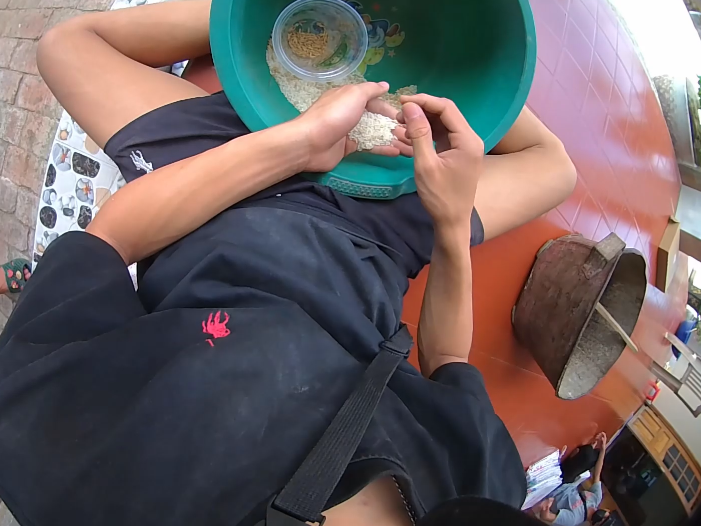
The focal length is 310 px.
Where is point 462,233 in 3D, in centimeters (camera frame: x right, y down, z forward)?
(11.2, -2.9, 29.2)

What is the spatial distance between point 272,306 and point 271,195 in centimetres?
11.6

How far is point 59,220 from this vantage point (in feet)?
1.514

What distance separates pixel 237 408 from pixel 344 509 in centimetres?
8.9

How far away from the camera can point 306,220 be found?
0.283 meters

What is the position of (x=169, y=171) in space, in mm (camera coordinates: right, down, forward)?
(-164, -85, 239)

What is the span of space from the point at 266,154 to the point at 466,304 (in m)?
0.284

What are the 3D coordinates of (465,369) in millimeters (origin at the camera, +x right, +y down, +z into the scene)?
(149, 133, 356)

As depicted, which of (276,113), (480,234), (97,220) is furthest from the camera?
(480,234)

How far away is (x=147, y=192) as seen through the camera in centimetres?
23.5

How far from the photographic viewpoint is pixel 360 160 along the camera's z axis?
13.24 inches

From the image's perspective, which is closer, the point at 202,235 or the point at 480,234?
the point at 202,235

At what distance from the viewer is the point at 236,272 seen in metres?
0.253

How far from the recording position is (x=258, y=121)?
10.51 inches

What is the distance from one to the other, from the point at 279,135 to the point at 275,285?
5.25 inches

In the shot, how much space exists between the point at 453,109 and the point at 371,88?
8.7cm

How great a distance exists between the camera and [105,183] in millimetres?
468

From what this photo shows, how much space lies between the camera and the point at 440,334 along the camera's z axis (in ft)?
1.248

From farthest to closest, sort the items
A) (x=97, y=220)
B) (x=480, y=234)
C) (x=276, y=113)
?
(x=480, y=234) > (x=276, y=113) > (x=97, y=220)

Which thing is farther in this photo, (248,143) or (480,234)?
(480,234)

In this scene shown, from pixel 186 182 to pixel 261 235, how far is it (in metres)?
0.086

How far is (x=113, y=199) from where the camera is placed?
0.229m
